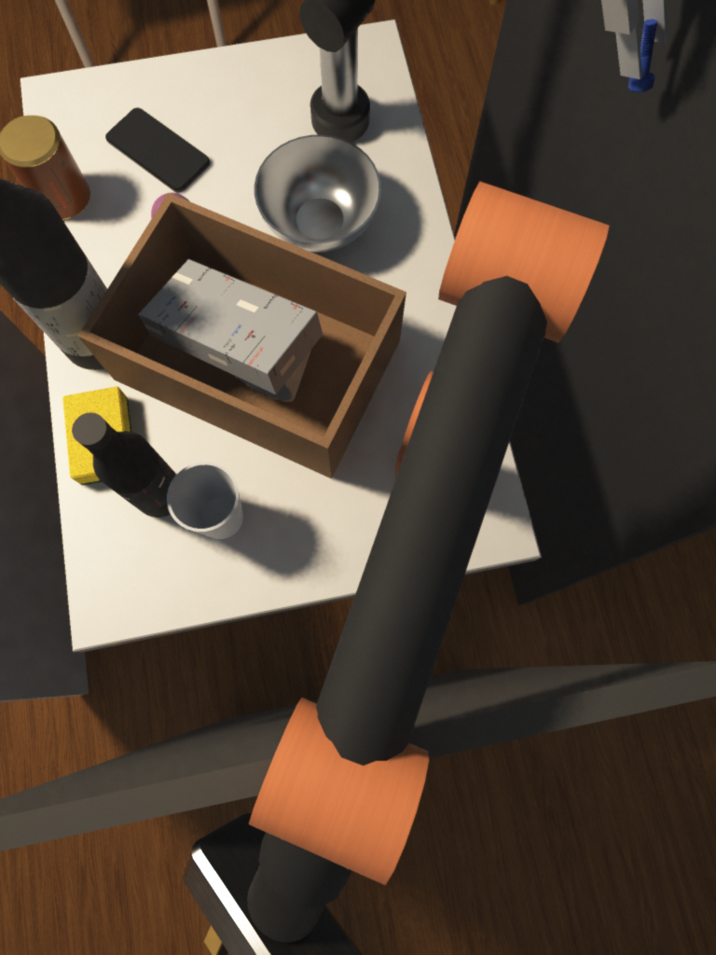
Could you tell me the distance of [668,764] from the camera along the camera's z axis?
1593 mm

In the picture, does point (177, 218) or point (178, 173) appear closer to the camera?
point (177, 218)

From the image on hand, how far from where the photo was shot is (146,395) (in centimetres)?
87.6

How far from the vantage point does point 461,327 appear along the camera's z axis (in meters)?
0.423

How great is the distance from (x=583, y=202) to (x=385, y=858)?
83.9cm

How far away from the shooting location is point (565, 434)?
3.796 feet

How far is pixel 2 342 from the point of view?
4.996 feet

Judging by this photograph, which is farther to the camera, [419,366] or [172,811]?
[419,366]

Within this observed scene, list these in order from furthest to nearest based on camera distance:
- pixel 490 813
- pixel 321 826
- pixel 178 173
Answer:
pixel 490 813, pixel 178 173, pixel 321 826

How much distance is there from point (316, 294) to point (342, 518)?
273 millimetres

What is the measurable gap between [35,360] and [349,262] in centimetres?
108.5

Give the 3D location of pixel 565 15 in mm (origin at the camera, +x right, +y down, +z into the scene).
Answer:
(258, -574, 880)

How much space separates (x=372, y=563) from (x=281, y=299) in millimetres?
448

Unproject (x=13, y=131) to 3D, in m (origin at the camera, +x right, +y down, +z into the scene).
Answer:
(-0.412, -0.413, 0.847)

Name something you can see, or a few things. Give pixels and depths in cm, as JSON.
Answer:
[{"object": "bottle", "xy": [126, 463], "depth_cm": 67.8}, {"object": "bowl", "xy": [318, 192], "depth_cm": 94.7}]

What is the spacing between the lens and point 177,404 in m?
0.848

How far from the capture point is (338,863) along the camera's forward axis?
38.6 centimetres

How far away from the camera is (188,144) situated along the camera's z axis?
0.964 m
